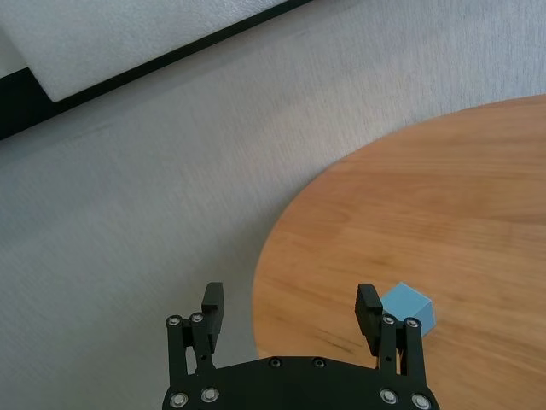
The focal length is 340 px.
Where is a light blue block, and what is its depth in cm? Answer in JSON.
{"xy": [403, 301], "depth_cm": 26.2}
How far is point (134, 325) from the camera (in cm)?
56.1
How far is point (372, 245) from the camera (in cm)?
37.1
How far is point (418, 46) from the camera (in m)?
0.538
